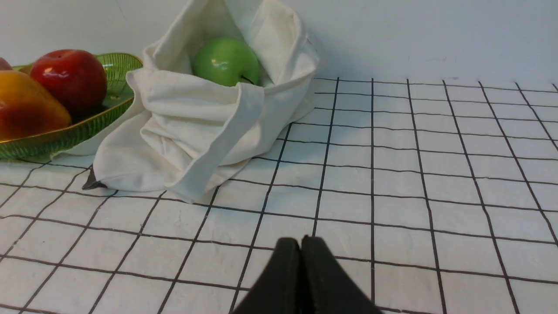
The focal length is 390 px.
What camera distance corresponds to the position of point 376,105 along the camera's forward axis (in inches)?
20.40

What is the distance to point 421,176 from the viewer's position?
0.397 m

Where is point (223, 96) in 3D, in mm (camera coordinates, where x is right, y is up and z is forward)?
(-61, 65, 379)

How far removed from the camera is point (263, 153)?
435mm

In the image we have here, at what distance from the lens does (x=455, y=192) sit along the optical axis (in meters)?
0.375

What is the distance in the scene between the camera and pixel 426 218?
34.9 centimetres

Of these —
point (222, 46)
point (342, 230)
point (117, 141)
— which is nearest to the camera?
point (342, 230)

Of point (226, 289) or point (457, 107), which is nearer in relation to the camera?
point (226, 289)

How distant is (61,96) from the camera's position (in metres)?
0.461

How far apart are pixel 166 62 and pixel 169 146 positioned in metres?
0.102

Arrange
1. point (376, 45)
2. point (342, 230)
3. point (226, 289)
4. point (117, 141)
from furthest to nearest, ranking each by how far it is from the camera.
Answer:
point (376, 45) > point (117, 141) > point (342, 230) > point (226, 289)

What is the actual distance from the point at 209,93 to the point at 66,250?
0.184 m

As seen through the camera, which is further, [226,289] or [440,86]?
[440,86]

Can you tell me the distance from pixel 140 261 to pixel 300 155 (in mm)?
195

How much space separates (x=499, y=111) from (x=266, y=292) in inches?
19.60

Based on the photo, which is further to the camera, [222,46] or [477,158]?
[222,46]

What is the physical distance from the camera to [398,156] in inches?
16.73

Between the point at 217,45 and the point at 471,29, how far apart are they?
327mm

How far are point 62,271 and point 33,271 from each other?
0.076ft

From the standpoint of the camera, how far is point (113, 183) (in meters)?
0.375

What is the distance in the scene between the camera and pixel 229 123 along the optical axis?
323mm

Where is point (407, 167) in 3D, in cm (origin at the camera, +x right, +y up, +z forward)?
(12.5, -0.3, 41.0)

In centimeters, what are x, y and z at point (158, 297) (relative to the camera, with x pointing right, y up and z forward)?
(-9.4, -9.8, 29.2)
